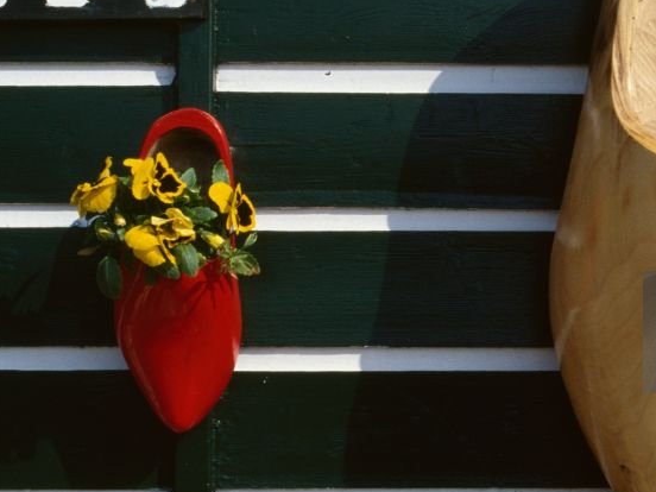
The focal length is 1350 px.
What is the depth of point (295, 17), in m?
1.262
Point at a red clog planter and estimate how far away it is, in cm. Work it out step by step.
Position in the image: (182, 308)
Edges: (177, 429), (187, 108)
Apparent size = √((187 − 177)² + (429 − 108)²) = 321 px
Real size ≈ 28.1 cm
Distance = focal length × real size ÷ apparent size = 1350 × 28.1 ÷ 321 = 118.2 cm
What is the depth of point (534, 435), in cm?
125.6
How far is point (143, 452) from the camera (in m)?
1.249
